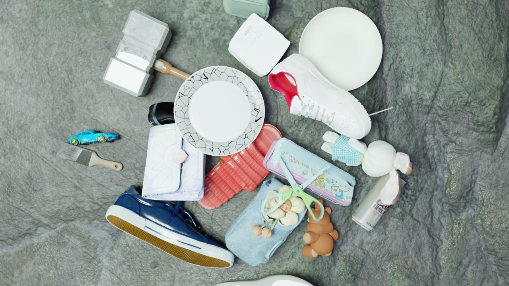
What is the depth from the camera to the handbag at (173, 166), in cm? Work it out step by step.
Edges: (173, 123), (173, 200)
True span across the line of sight ~ 16.5 cm
Span in pixels = 200 - 123 = 77 px
Focal length ~ 360 px
Depth = focal length * true span / span in pixels = 360 * 16.5 / 77 = 77.1 cm
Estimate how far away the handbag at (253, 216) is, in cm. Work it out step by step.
Edges: (282, 183), (228, 248)
True span across the line of sight ~ 18.4 cm
Span in pixels = sqrt((282 - 228)**2 + (248 - 183)**2) = 85 px
Depth = focal length * true span / span in pixels = 360 * 18.4 / 85 = 77.9 cm
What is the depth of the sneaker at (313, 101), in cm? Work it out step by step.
Edges: (274, 66), (363, 137)
True span across the line of sight ~ 23.5 cm
Span in pixels = sqrt((363 - 274)**2 + (137 - 66)**2) = 114 px
Depth = focal length * true span / span in pixels = 360 * 23.5 / 114 = 74.2 cm
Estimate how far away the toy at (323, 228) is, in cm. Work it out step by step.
Edges: (326, 206), (316, 257)
True span across the line of sight ~ 11.7 cm
Span in pixels = sqrt((326 - 316)**2 + (257 - 206)**2) = 52 px
Depth = focal length * true span / span in pixels = 360 * 11.7 / 52 = 81.0 cm
